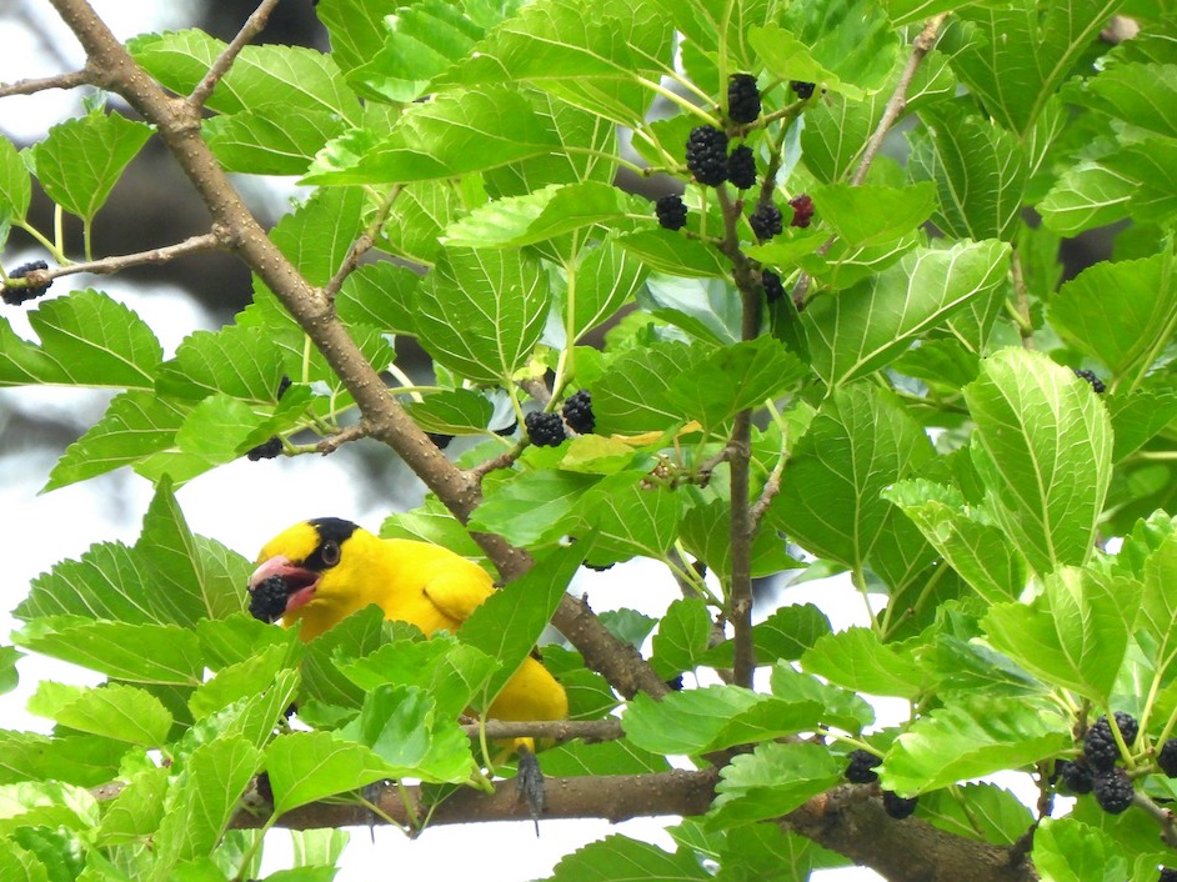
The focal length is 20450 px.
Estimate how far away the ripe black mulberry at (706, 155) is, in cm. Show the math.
Endpoints: (707, 124), (707, 186)
Physical size ≈ 2.3 cm
Size in the image = 186 − 124 = 62 px
Depth = focal length × physical size / size in the image = 20450 × 2.3 / 62 = 758.6 cm
